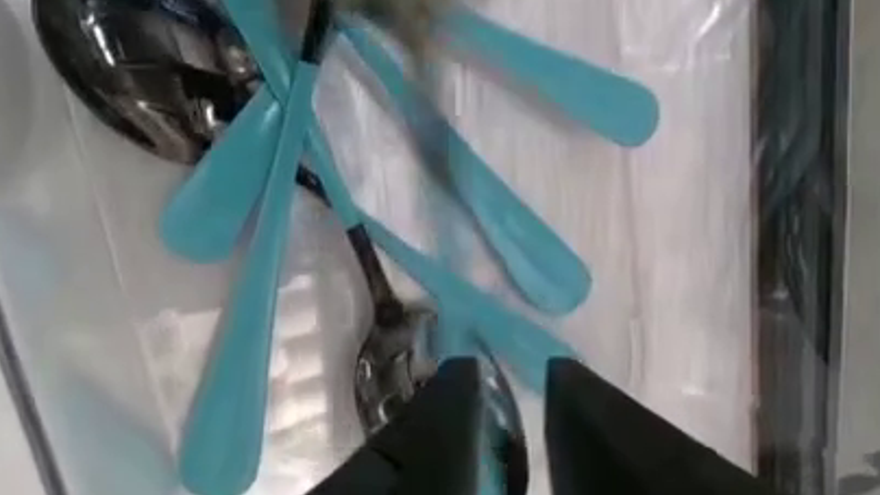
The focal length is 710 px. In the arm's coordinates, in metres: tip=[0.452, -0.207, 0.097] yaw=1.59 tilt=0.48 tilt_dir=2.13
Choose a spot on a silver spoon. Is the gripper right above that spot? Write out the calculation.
Silver spoon: pixel (140, 42)
Where the gripper would land: (356, 306)
Error right in the picture ~ -0.049 m
Error up in the picture ~ 0.062 m
Picture right, in the arm's axes = (cos(yaw), sin(yaw)) = (cos(1.59), sin(1.59)) = (-0.019, 1.000)
Picture up, in the arm's axes = (-sin(yaw), cos(yaw)) = (-1.000, -0.019)
Move = error right * picture right + error up * picture up = -0.049 * (-0.019, 1.000) + 0.062 * (-1.000, -0.019) = (-0.061, -0.050) m
Goal = tip + move = (0.452, -0.207) + (-0.061, -0.050) = (0.391, -0.257) m
Distance to move = sqrt((-0.061)**2 + (-0.050)**2) = 0.079 m
Lined up (within 0.02 m)? 0.079 >= 0.02, so no
